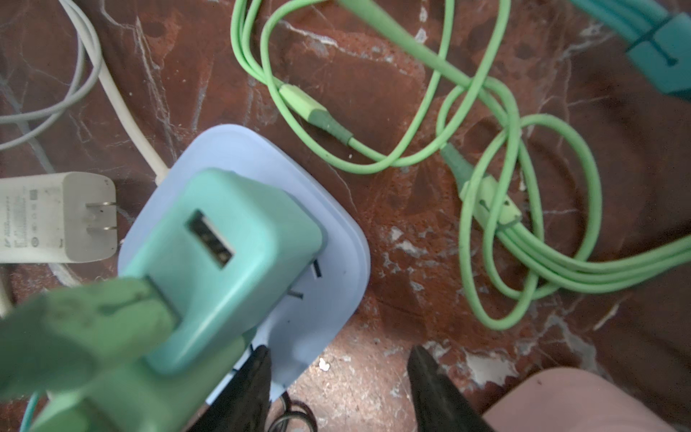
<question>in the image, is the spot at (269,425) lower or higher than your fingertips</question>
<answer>lower</answer>
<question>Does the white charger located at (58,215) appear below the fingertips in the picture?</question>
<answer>no</answer>
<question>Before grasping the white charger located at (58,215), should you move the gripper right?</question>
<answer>no</answer>
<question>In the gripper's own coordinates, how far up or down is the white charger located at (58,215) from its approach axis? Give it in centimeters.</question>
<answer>up by 3.2 centimeters</answer>
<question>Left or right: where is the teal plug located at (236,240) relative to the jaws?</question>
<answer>left</answer>
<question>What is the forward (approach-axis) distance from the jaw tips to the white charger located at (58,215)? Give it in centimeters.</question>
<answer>about 5.3 centimeters</answer>
